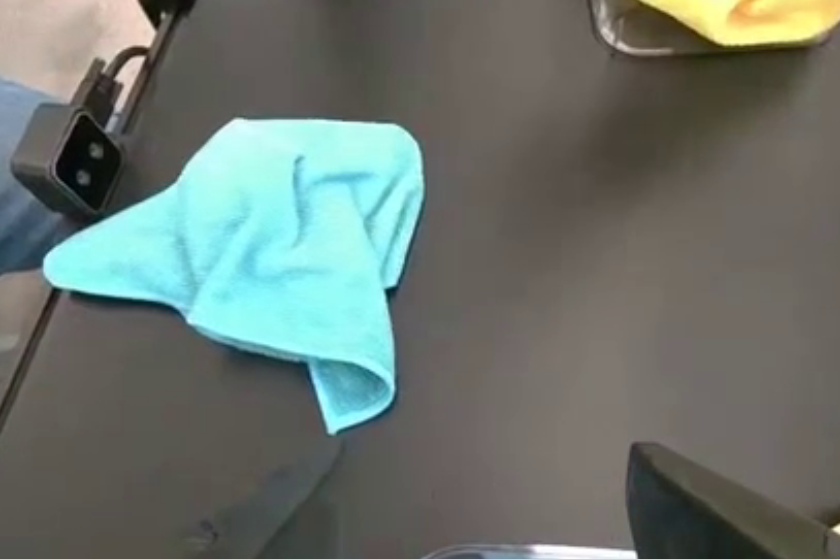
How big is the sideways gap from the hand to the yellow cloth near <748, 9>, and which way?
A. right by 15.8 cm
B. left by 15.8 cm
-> A
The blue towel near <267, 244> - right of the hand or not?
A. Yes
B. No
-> B
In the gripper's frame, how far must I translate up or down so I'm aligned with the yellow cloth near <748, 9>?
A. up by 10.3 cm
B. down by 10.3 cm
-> A
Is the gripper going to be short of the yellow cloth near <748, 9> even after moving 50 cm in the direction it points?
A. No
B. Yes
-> A
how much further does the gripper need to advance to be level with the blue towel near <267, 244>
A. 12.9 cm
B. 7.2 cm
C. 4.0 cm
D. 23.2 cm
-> D
